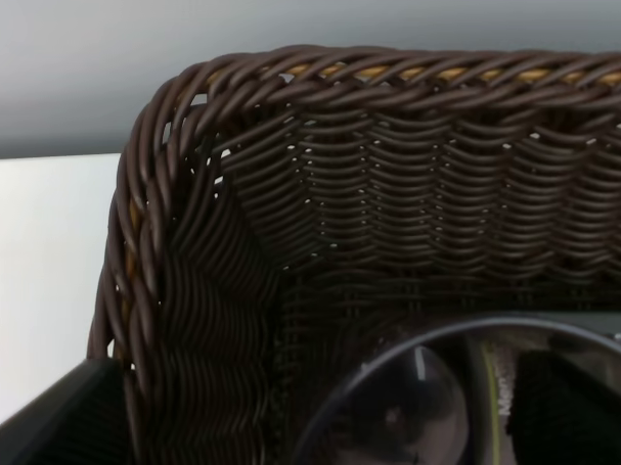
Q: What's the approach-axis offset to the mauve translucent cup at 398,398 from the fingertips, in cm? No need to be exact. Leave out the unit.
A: 5
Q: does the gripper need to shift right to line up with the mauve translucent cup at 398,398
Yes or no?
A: yes
